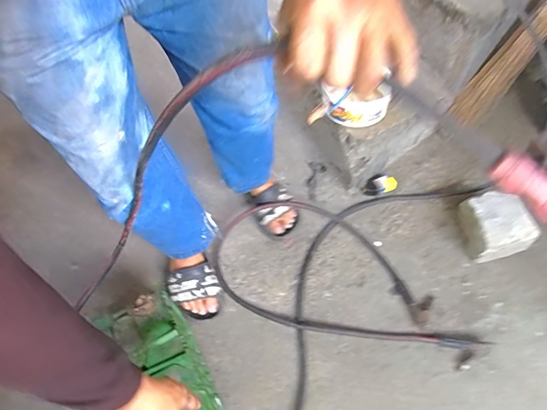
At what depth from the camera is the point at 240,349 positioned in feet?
2.878

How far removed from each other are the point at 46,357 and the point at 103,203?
1.207 feet

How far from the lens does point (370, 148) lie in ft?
3.279

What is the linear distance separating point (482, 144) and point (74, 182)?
3.946 ft

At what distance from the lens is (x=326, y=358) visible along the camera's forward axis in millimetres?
860

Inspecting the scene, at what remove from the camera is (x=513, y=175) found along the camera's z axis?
0.289 m

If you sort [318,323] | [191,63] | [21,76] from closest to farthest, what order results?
[21,76]
[191,63]
[318,323]

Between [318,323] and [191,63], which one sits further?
[318,323]

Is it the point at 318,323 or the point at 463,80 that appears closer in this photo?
the point at 318,323

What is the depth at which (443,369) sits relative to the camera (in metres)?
0.813

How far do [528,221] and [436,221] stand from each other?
210 millimetres

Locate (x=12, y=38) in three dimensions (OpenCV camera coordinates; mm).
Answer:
(-294, -187, 464)

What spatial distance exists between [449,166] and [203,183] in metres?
0.721

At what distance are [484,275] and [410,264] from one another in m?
0.178

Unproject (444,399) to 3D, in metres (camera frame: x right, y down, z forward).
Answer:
(0.357, 0.406, 0.778)

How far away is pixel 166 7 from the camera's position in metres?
0.529

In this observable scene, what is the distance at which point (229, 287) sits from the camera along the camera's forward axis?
0.961 m

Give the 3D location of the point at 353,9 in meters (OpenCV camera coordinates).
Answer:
(0.058, -0.140, 0.285)

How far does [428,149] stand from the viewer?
3.724ft

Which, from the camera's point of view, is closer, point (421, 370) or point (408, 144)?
point (421, 370)

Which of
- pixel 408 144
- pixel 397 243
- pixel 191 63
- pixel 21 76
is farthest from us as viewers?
pixel 408 144

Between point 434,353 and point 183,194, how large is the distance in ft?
2.113

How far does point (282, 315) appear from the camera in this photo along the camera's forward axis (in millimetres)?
909
